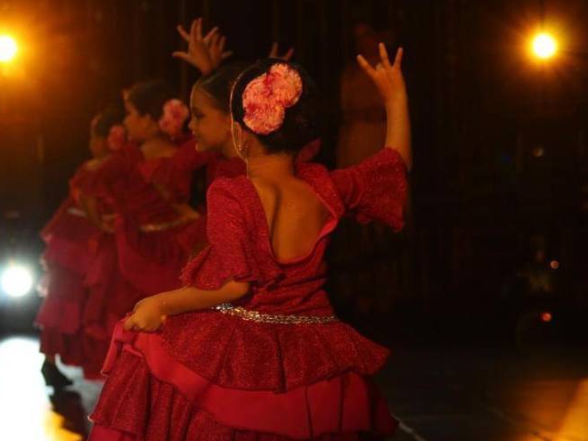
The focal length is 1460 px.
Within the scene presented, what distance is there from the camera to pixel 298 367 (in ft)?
13.6

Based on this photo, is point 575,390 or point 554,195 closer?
point 575,390

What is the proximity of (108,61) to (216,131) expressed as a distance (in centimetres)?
789

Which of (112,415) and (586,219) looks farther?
(586,219)

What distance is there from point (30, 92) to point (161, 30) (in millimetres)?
1412

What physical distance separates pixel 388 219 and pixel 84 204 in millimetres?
4341

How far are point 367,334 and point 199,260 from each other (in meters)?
7.26

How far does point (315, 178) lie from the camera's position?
4.35 meters

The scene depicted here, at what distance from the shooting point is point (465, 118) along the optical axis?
12.3 m

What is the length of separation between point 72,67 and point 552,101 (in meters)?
4.30

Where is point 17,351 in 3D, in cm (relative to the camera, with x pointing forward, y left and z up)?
(1091, 205, -97)

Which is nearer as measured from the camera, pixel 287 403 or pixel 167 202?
pixel 287 403

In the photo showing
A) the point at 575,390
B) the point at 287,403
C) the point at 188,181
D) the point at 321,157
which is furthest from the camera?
the point at 321,157

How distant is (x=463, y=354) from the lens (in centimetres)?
1036

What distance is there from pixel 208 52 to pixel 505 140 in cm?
659

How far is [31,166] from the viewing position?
43.4ft

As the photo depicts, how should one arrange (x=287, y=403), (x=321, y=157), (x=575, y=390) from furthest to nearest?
(x=321, y=157)
(x=575, y=390)
(x=287, y=403)

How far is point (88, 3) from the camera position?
1291cm

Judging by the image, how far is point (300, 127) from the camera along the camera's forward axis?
4297mm

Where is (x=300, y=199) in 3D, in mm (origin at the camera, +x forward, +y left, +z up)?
(4282, -20, 63)

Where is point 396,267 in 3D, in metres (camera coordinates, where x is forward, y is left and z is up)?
(12.29, -0.86, -0.40)

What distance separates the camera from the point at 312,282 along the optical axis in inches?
168

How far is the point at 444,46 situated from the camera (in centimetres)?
1231
